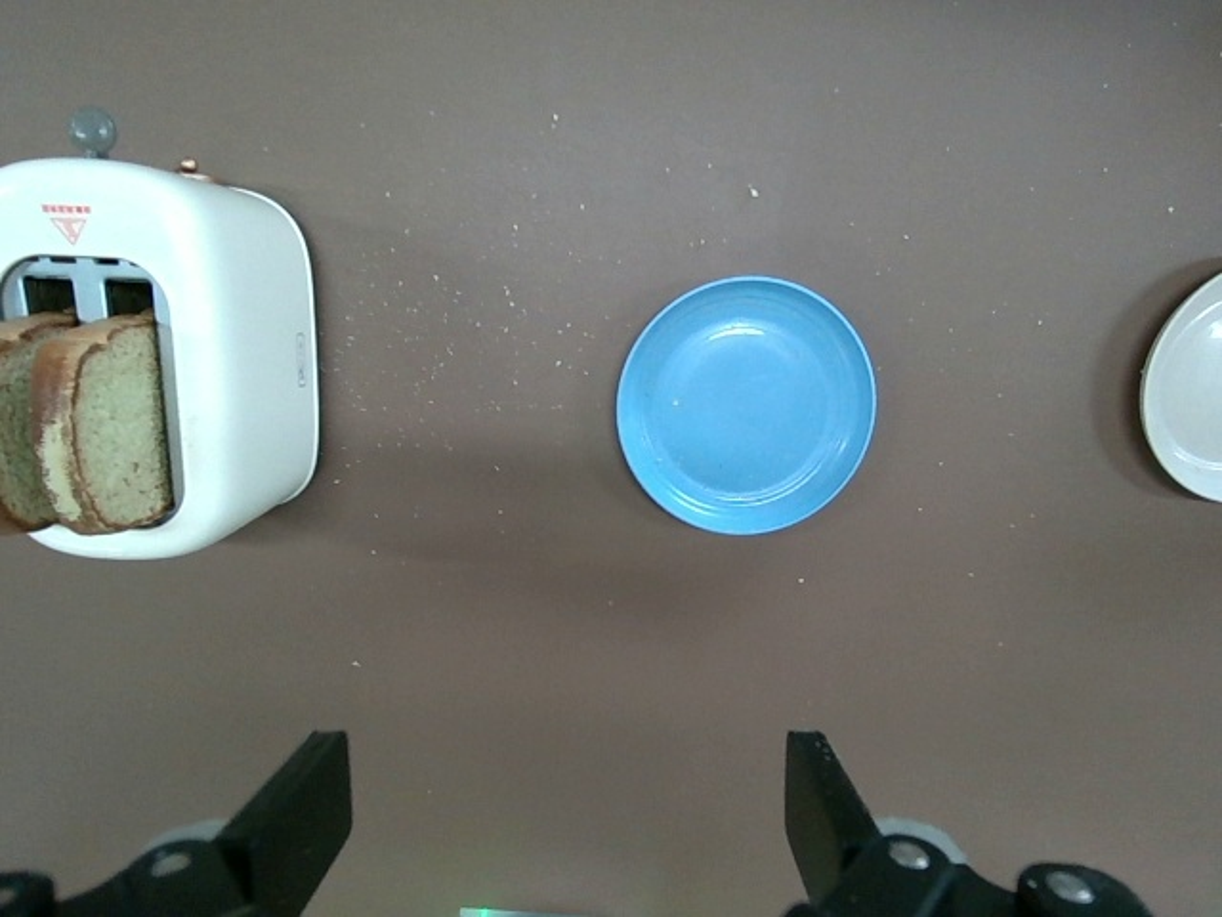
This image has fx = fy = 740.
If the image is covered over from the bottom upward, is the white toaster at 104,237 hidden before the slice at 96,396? No
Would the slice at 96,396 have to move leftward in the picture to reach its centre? No
